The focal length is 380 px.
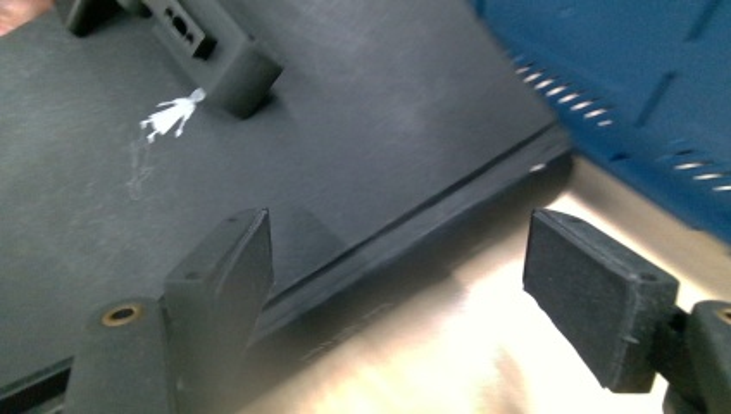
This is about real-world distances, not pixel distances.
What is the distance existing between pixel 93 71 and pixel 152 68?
23 millimetres

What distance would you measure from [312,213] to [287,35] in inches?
2.55

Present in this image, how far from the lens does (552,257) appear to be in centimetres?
8.4

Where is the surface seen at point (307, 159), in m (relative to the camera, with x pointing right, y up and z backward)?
(-0.019, 0.015, -0.123)

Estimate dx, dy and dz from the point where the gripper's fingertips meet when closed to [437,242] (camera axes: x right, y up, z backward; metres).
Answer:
(0.014, -0.005, -0.006)

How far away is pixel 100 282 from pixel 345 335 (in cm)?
8.2

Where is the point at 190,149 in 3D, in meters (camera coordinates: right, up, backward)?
(-0.059, 0.019, -0.127)

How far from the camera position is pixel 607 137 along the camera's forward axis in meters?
0.152

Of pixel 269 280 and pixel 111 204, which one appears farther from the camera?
pixel 111 204

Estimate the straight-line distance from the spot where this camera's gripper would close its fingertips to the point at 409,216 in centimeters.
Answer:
0.8

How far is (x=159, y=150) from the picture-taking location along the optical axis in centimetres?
12.8

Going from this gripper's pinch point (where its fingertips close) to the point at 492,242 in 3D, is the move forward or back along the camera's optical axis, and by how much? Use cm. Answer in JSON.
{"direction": "forward", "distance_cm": 3.4}

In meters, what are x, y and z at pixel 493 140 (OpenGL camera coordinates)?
(0.043, 0.022, -0.123)

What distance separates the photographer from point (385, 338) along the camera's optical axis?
0.451 feet

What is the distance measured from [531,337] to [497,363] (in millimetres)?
15

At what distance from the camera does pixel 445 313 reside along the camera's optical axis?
139 mm

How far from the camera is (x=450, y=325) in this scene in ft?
0.447

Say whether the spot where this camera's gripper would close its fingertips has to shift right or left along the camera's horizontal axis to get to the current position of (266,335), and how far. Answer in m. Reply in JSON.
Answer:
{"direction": "left", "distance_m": 0.037}

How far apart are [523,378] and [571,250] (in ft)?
0.216

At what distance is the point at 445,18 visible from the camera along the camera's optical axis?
0.136 m

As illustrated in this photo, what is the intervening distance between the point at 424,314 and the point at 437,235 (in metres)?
0.039

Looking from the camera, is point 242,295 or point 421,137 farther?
point 421,137

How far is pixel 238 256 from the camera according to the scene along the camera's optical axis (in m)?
0.071

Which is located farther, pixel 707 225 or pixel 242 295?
pixel 707 225

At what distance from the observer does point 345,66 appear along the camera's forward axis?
129 mm
